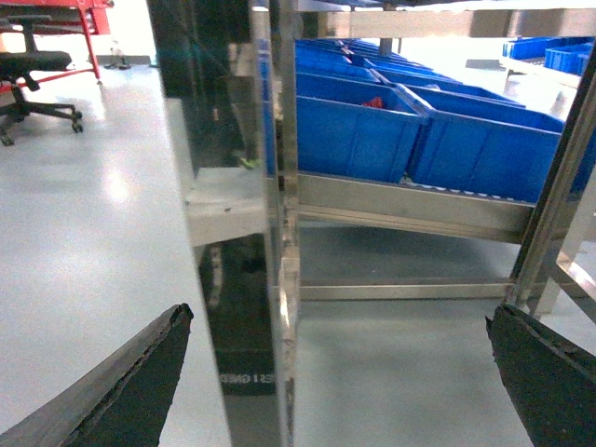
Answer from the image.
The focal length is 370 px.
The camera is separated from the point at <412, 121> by 79.9 cm.
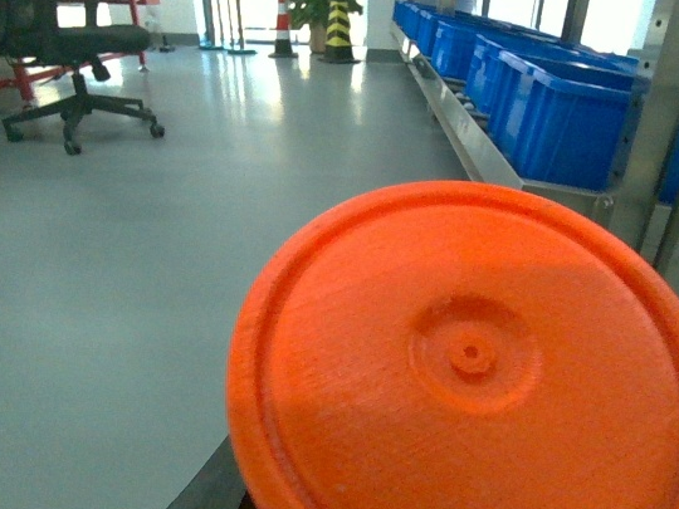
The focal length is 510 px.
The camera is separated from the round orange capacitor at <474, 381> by 6.4 cm.
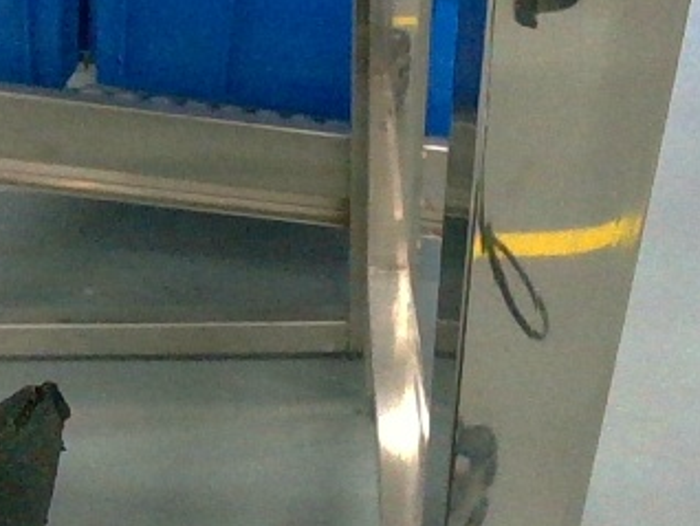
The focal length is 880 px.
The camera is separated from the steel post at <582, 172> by 18.5 cm.
